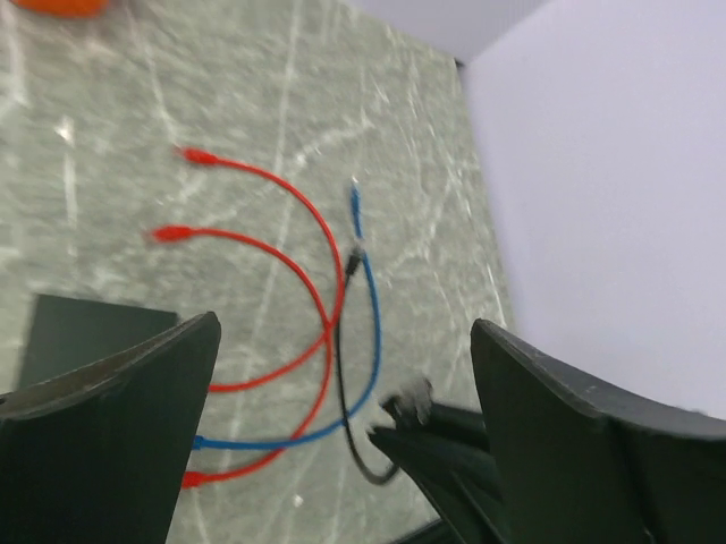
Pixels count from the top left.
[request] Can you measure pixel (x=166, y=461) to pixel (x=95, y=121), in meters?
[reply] 0.378
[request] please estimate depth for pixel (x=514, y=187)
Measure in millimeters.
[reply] 760
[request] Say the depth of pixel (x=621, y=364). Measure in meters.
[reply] 0.633
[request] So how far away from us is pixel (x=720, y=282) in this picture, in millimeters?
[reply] 542
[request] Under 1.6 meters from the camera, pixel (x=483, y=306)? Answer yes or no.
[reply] yes
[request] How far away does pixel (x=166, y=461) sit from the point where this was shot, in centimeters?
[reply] 11.1
